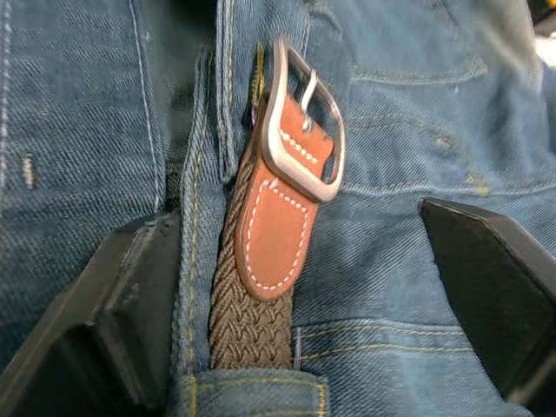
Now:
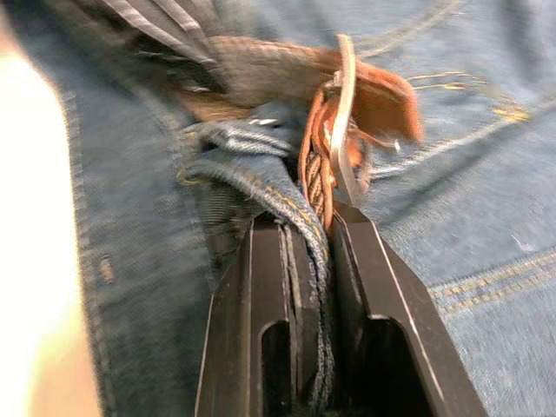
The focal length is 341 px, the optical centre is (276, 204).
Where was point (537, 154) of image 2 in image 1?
hidden
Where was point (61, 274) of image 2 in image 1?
out of view
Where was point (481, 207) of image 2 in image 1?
hidden
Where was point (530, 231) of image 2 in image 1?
hidden
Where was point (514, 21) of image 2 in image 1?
[502, 115]
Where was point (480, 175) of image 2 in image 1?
hidden
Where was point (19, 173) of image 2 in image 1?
out of view
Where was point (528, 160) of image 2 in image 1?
hidden
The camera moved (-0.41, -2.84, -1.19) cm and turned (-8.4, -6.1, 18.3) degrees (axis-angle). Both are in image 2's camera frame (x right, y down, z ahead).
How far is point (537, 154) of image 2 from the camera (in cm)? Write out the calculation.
Same point in image 1: hidden, so can't triangulate
Depth by eye ≈ 16.8 cm
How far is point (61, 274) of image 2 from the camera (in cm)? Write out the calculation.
Same point in image 1: out of view, so can't triangulate
Depth by eye ≈ 10.9 cm
